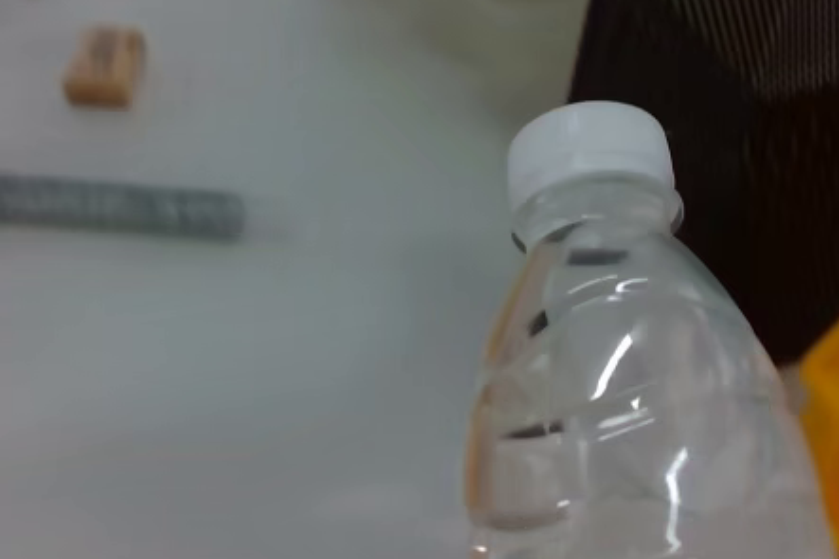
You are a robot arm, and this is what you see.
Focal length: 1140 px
Prompt: Looking at the eraser, how wide is it in mm?
Response: ~25 millimetres

